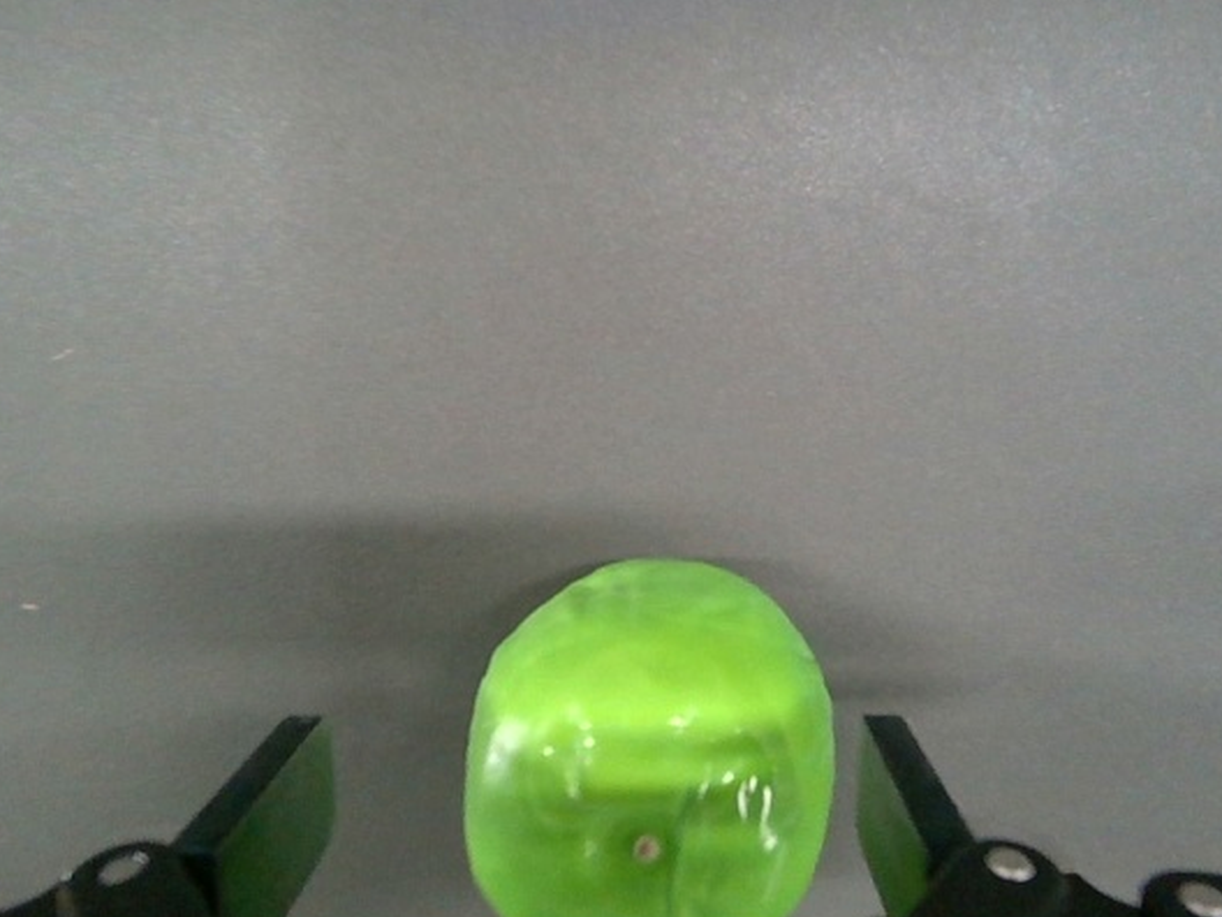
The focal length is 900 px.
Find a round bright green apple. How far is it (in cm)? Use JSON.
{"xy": [653, 765], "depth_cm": 14.6}
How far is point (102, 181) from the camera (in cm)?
21.0
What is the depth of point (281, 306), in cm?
21.2
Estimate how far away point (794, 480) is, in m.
0.213
